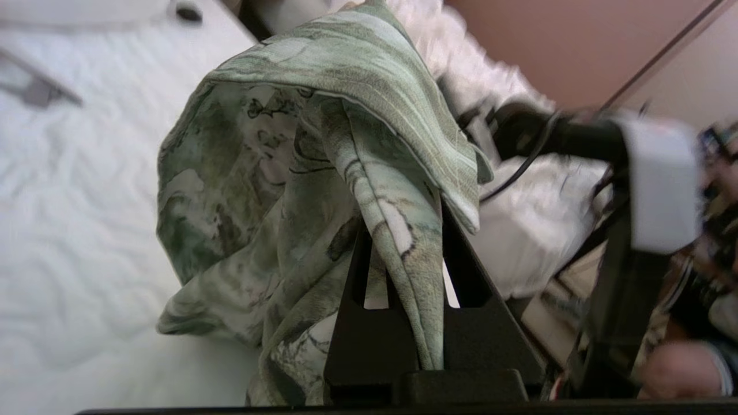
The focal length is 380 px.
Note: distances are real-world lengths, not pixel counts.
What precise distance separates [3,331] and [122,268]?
127 mm

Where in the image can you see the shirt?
(323, 144)

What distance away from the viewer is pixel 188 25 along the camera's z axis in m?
0.916

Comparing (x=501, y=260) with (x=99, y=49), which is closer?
(x=99, y=49)

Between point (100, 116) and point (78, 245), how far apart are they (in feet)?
0.886

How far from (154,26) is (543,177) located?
127.1 cm

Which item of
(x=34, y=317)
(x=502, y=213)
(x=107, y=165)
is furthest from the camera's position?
(x=502, y=213)

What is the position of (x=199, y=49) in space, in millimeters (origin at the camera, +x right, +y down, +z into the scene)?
(-407, -387, 878)

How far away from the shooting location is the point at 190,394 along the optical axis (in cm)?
43.8

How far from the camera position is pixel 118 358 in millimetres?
430

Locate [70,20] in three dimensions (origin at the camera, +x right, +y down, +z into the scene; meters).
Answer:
(-0.592, -0.377, 0.725)

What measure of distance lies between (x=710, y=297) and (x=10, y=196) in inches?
79.86

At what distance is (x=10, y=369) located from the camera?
382 mm

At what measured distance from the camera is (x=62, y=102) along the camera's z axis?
0.624 meters

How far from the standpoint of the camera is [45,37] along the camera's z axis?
2.280 ft

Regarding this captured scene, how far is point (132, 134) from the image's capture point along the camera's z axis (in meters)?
0.643

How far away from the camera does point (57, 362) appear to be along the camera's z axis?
1.316 feet

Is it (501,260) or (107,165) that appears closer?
(107,165)
